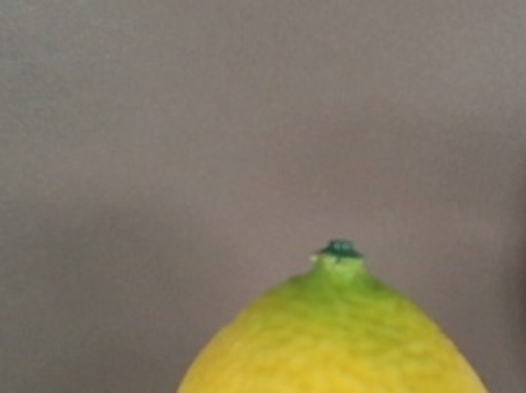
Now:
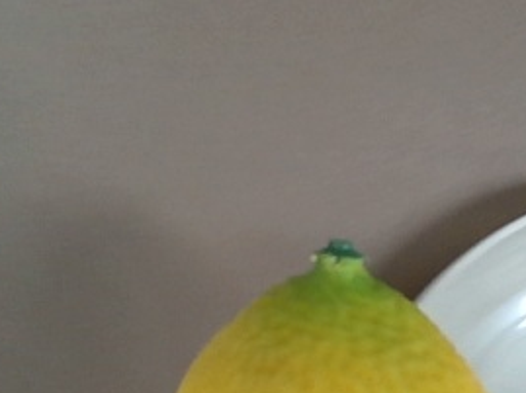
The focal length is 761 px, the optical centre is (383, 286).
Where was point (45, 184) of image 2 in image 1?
[263, 59]
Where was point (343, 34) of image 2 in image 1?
out of view
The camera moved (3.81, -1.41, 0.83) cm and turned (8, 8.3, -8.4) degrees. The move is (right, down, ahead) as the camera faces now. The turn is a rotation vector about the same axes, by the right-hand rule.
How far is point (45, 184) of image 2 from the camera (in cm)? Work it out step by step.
Match in image 1: (263, 59)
Lens distortion: small
With the camera's turn undone = (263, 59) rotated by (-8, -8.3, 8.4) degrees = (180, 143)
Parallax in x = 180 - 45 = 135 px
Pixels from centre = 180 - 383 = -203 px
Depth = (focal length * move right - pixels from centre * move ahead) / parallax = (761 * 3.81 - (-203) * 0.83) / 135 = (2899.41 - (-168.49)) / 135 = 3067.9 / 135 = 22.7 cm
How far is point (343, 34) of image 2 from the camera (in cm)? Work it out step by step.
Match in image 1: out of view, so can't triangulate
Depth ≈ 23.6 cm
